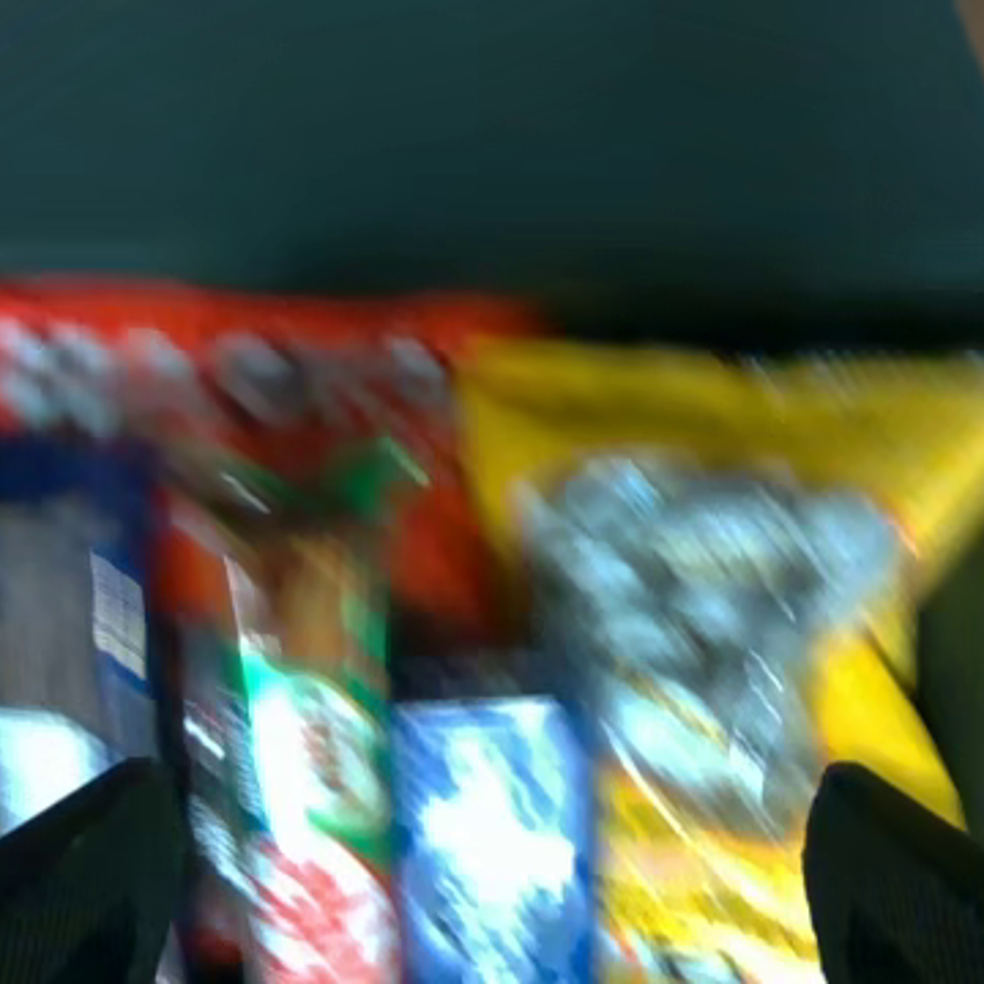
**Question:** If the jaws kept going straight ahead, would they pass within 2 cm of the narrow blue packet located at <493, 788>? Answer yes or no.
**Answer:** no

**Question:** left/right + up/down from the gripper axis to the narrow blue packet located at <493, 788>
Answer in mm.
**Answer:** 2 mm right / 40 mm down.

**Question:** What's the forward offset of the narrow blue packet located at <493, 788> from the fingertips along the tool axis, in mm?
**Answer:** Approx. 44 mm.

